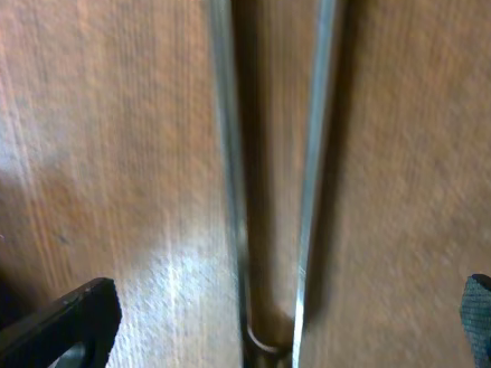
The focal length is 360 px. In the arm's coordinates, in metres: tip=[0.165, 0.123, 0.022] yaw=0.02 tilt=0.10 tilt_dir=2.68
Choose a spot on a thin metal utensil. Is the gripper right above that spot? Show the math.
Thin metal utensil: pixel (228, 110)
Spot straight below the gripper: (300, 222)
Gap right in the picture: about -0.023 m
Gap up in the picture: about 0.039 m
Picture right, in the arm's axes = (cos(yaw), sin(yaw)) = (cos(0.02), sin(0.02)) = (1.000, 0.020)
Picture up, in the arm's axes = (-sin(yaw), cos(yaw)) = (-0.020, 1.000)
Move = gap right * picture right + gap up * picture up = -0.023 * (1.000, 0.020) + 0.039 * (-0.020, 1.000) = (-0.024, 0.039) m
Goal = tip + move = (0.165, 0.123) + (-0.024, 0.039) = (0.141, 0.162) m
Length of the move = sqrt((-0.024)^2 + 0.039^2) = 0.046 m
Lined up (within 0.02 m)? 0.046 >= 0.02, so no
